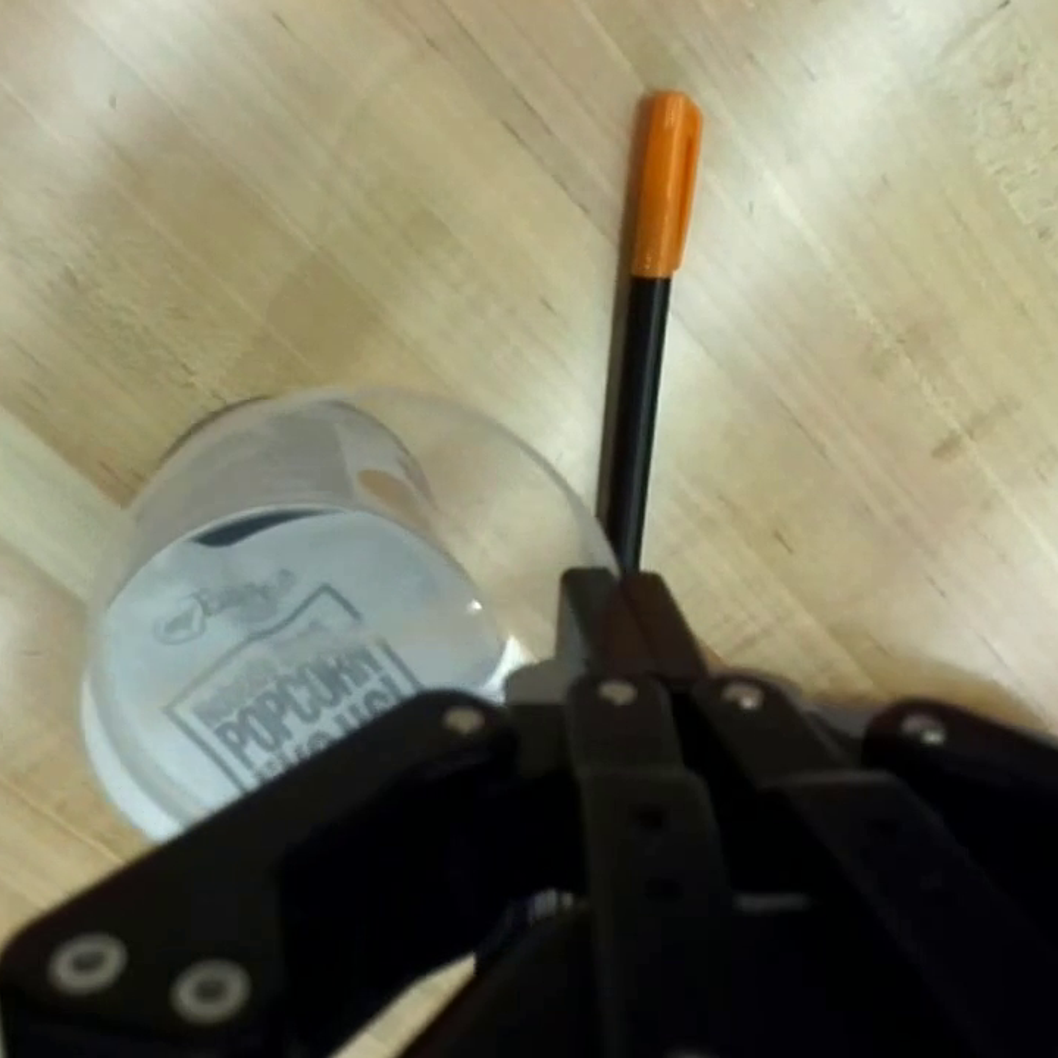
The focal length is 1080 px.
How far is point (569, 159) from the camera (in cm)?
25.4
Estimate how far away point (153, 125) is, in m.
0.240
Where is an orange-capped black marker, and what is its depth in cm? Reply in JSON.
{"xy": [670, 152], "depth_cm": 24.8}
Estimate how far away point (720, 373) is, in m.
0.276
